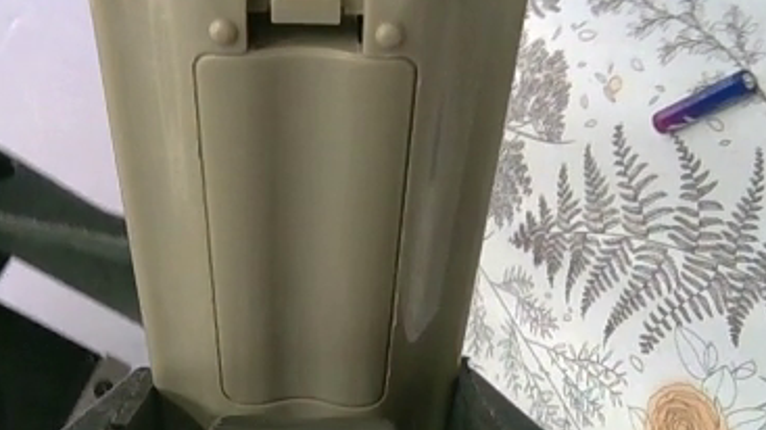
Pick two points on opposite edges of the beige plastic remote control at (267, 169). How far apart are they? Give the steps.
Physical size ≈ 4.8 cm
Endpoints: (117, 167), (493, 173)
Size in the image = √((493 − 117)² + (173 − 167)²) = 376 px
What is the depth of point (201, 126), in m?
0.095
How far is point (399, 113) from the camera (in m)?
0.095
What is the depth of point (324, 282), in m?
0.110
